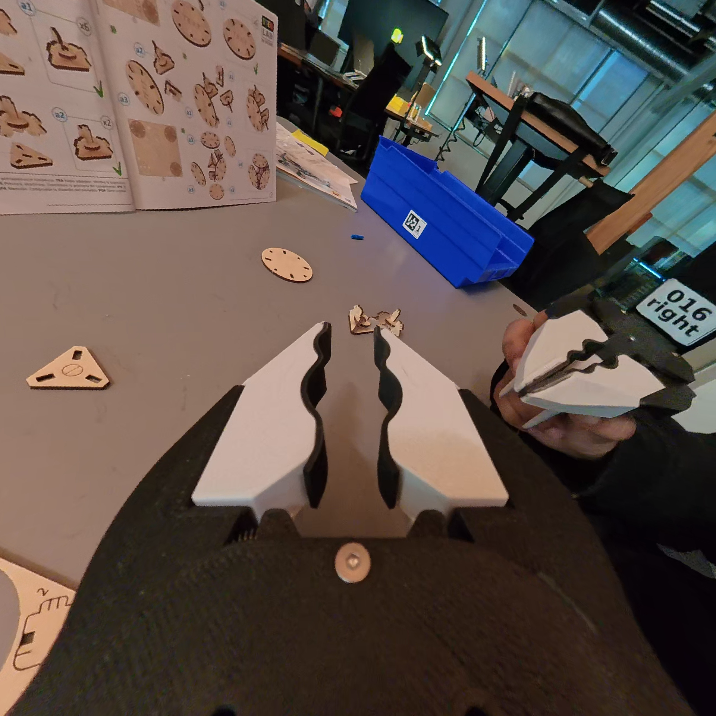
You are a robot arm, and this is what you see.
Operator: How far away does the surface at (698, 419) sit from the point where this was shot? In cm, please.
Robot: about 217.7 cm
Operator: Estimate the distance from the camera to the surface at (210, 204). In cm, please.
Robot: about 31.0 cm
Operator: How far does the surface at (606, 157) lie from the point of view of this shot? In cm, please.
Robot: about 124.3 cm
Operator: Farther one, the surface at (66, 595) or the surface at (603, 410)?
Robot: the surface at (603, 410)
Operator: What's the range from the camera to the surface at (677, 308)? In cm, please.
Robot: about 19.9 cm
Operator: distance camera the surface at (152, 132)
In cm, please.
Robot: about 24.4 cm
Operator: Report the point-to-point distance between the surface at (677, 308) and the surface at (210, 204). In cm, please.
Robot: about 40.1 cm
